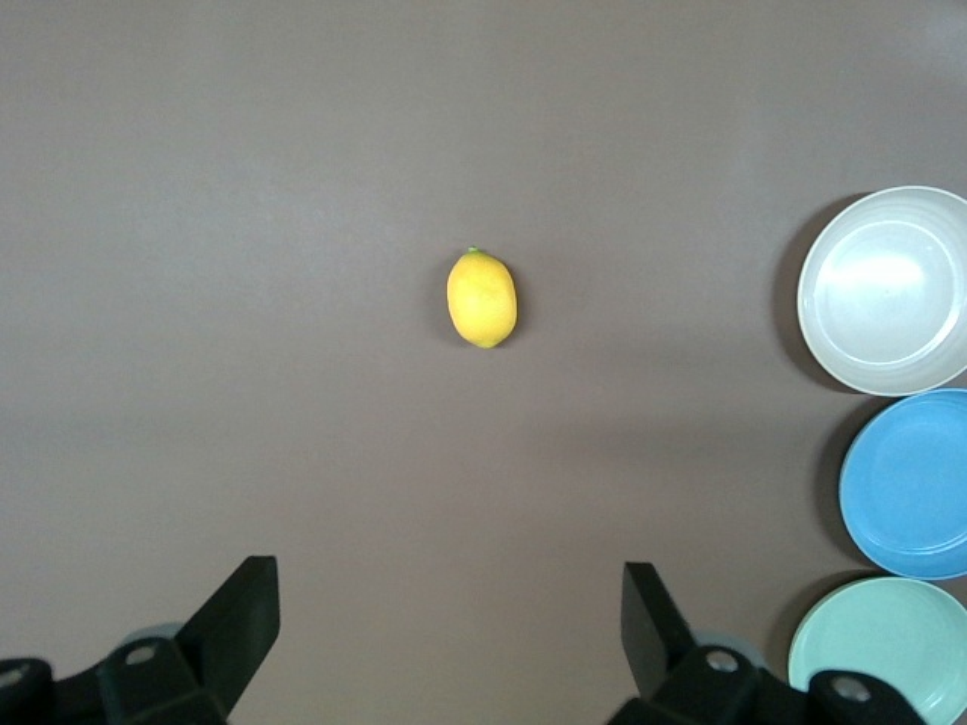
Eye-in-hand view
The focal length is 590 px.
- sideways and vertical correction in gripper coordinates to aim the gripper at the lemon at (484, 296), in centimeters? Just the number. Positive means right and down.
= (0.6, -9.5)
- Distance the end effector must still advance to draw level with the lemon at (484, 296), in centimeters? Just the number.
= 36.8
